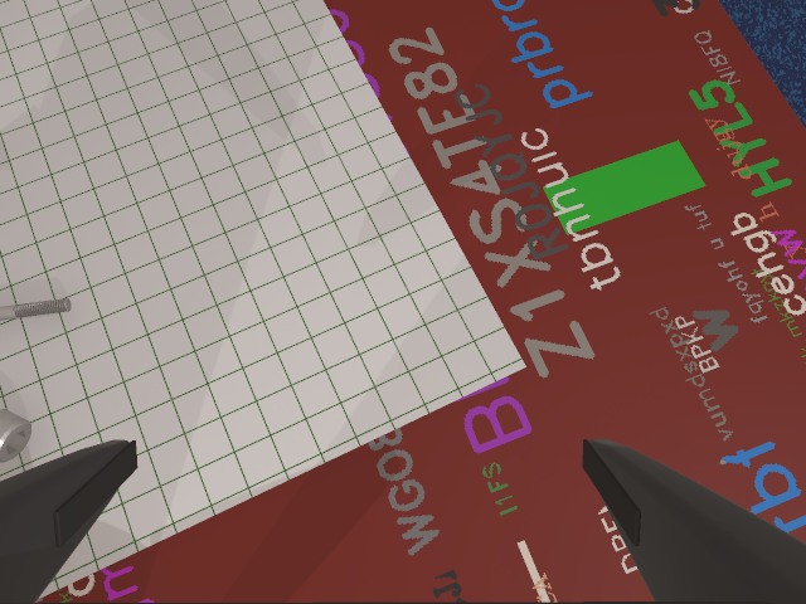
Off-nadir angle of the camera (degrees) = 20
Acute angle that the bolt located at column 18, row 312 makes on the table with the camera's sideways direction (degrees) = 8
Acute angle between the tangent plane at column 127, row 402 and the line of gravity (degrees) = 90
